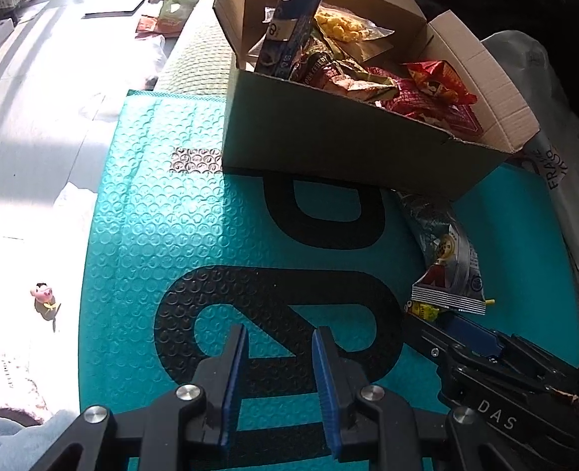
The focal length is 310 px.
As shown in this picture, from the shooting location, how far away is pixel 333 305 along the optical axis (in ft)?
0.660

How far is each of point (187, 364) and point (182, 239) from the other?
77 mm

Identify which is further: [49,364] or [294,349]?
[49,364]

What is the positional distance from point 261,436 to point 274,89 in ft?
0.646

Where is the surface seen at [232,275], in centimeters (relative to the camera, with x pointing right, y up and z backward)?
(-3.5, -2.5, -18.8)

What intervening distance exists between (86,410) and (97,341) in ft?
0.355

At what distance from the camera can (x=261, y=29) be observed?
31.2cm

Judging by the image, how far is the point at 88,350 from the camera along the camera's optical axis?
0.144 m

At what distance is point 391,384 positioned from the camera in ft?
0.623

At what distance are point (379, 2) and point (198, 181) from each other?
1.023 feet

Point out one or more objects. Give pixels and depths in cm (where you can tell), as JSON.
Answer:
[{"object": "blue tube", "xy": [301, 10], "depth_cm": 17.0}, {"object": "white plastic bag", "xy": [550, 141]}, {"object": "small pink toy", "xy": [42, 295], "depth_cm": 45.4}]

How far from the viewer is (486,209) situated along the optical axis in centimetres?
29.7

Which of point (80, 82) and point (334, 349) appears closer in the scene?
point (334, 349)

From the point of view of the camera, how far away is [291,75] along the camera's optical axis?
232 millimetres

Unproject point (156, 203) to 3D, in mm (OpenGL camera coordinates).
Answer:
(-89, 23, -193)

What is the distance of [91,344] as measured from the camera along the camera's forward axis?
0.479 feet

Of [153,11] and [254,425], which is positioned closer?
[254,425]

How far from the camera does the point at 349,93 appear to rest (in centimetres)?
20.5
